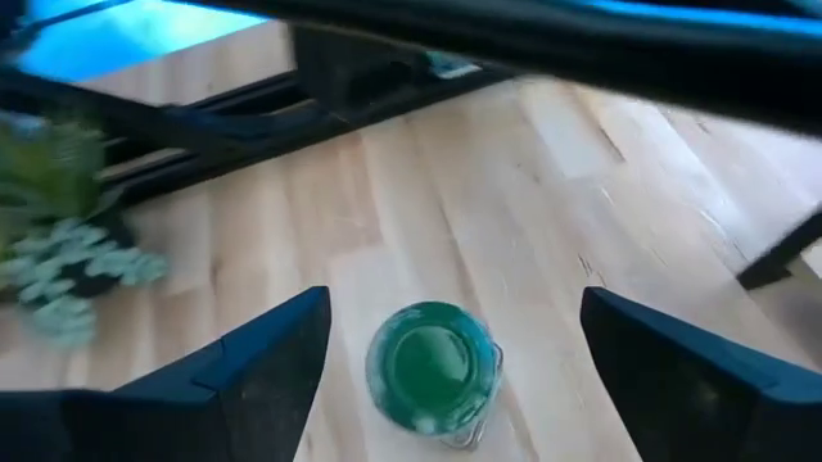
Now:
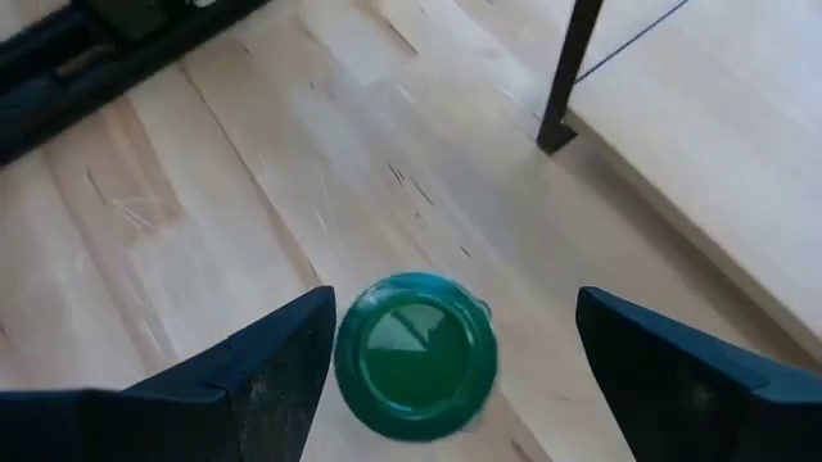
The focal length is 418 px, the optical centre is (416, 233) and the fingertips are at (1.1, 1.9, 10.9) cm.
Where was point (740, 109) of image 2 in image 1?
out of view
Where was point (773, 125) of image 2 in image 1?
out of view
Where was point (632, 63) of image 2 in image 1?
out of view
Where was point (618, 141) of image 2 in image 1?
out of view
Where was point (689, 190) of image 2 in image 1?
out of view
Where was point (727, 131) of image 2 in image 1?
out of view
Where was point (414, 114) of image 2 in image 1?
[611, 215]
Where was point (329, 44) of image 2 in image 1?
[542, 132]
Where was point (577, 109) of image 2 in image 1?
[809, 261]
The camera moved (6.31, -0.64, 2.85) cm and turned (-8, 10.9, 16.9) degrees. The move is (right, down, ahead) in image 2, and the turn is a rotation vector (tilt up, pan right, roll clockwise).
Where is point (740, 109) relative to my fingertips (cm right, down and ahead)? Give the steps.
Same point in image 1: out of view, so can't triangulate
Depth ≈ 18.4 cm
Right of the camera ≈ 14.5 cm
Down from the camera ≈ -5.5 cm
Offset = (right, down, depth) - fingertips = (14.5, -5.5, 18.4) - (1.1, 1.9, 10.9) = (13.4, -7.4, 7.5) cm
Would the fingertips close on that exact spot? no
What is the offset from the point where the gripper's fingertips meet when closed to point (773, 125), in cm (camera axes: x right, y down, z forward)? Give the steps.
Same point in image 1: out of view, so can't triangulate
Depth ≈ 18.0 cm
Right of the camera ≈ 15.6 cm
Down from the camera ≈ -4.7 cm
Offset = (right, down, depth) - fingertips = (15.6, -4.7, 18.0) - (1.1, 1.9, 10.9) = (14.5, -6.6, 7.1) cm
Would the fingertips close on that exact spot? no
